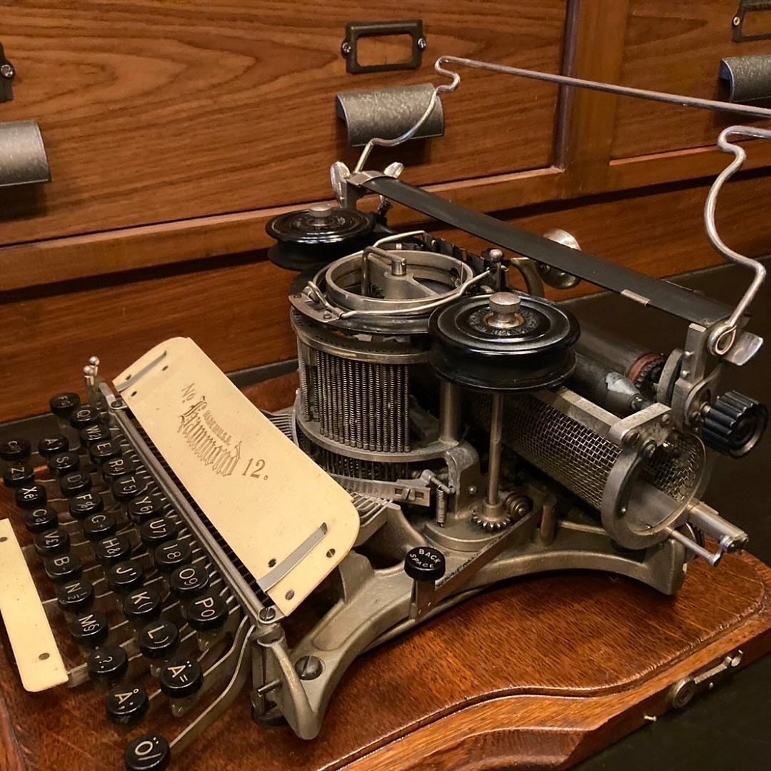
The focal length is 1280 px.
> Find the distance between the flat metal bar at 556,253 and the camera. Answer in mm.
Roughly 570 millimeters.
> Find the distance between the black spool cap at 502,341 and the camera. Answer in mm.
Roughly 517 millimeters.
> Find the distance between the metal drawer pull at 389,113 and the camera. Answer in mm.
Roughly 753 millimeters.
> Find the distance between pixel 138,387 and the camera. Answer in mm.
Roughly 667 millimeters.
> Find the distance between pixel 581,616 and the camera. Answer in mm.
Roughly 586 millimeters.
